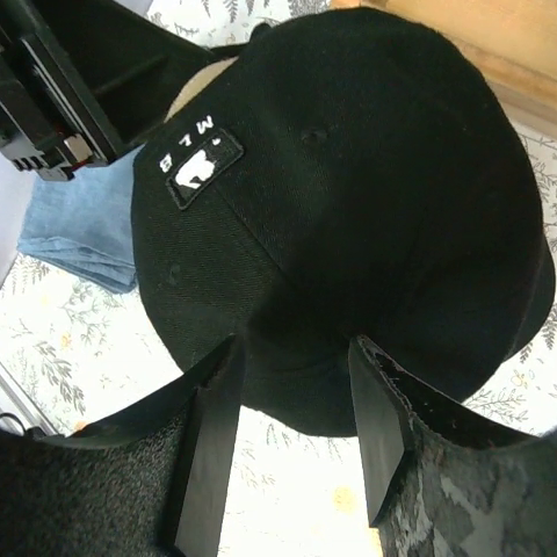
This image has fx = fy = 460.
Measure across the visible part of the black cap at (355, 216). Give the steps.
Physical span ≈ 15.5 cm
Edge pixels: (140, 283), (529, 163)
Apparent span = √((529 - 140)² + (283 - 163)²) = 407 px
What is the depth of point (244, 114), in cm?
15.6
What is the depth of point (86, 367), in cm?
49.3
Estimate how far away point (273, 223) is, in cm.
14.8
